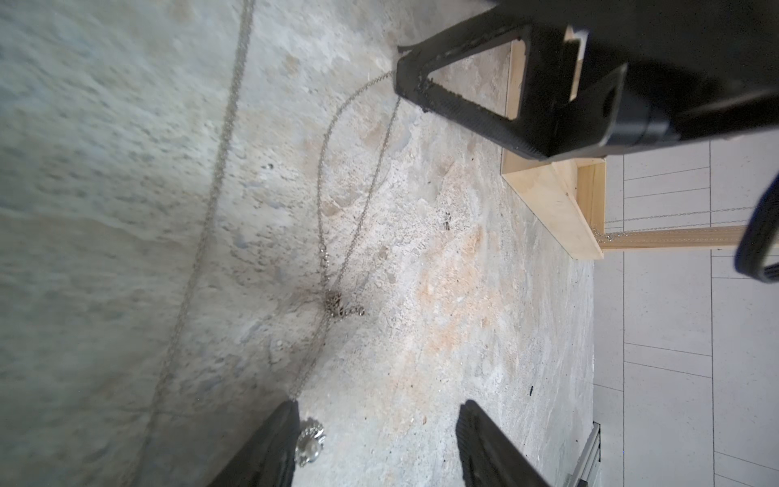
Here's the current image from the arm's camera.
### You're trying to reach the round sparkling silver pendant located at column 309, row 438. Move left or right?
left

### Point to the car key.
can't see any car key

